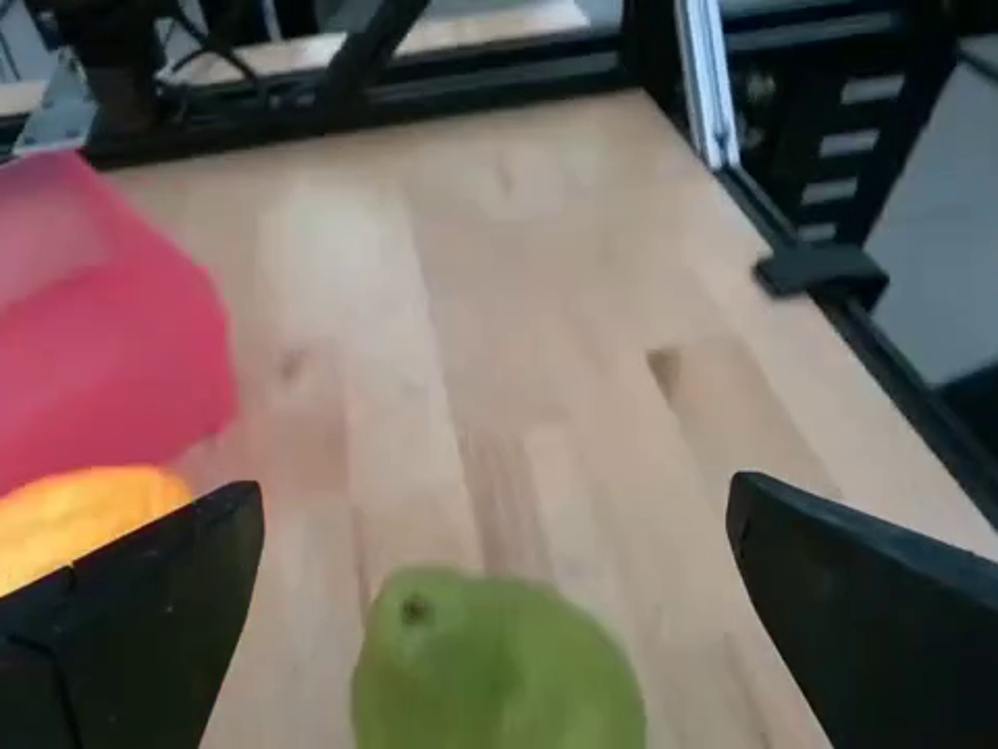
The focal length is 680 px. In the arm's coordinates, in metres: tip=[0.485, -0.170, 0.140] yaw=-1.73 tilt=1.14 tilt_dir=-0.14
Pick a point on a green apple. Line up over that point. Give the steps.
Green apple: pixel (491, 668)
Going straight down, the gripper lands at: (491, 643)
Gap right in the image ≈ 0.001 m
Gap up in the image ≈ -0.004 m
Image right, in the arm's axes = (cos(yaw), sin(yaw)) = (cos(-1.73), sin(-1.73)) = (-0.159, -0.987)
Image up, in the arm's axes = (-sin(yaw), cos(yaw)) = (0.987, -0.159)
Move = gap right × image right + gap up × image up = 0.001 × (-0.159, -0.987) + (-0.004) × (0.987, -0.159) = (-0.004, 0.000) m
New position = tip + move = (0.485, -0.170) + (-0.004, 0.000) = (0.481, -0.170) m
Distance to move = √((-0.004)² + 0.000²) = 0.004 m
Already lined up (within 0.02 m)? 0.004 < 0.02, so yes
